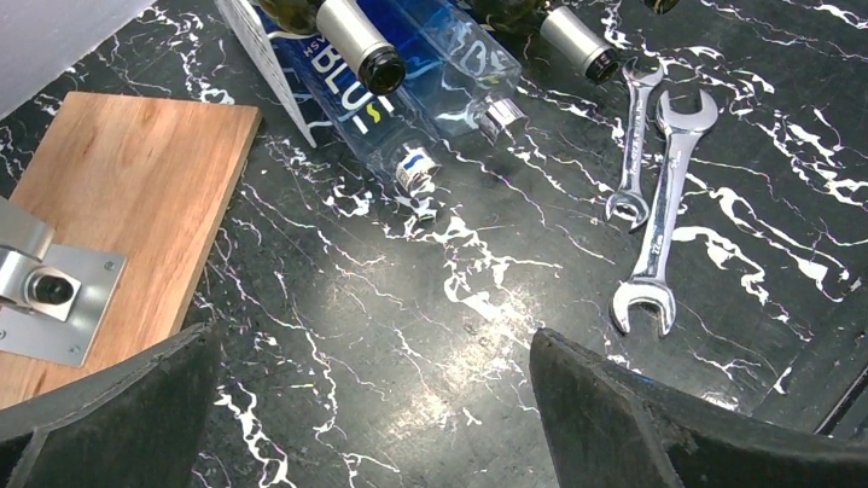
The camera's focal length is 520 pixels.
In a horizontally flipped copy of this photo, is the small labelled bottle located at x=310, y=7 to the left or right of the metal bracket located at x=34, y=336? left
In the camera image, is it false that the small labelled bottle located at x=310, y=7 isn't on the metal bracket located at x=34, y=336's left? no
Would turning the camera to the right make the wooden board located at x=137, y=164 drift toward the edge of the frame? yes
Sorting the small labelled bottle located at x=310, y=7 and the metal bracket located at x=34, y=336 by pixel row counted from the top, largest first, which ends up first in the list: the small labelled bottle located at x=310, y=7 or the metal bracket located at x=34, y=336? the metal bracket
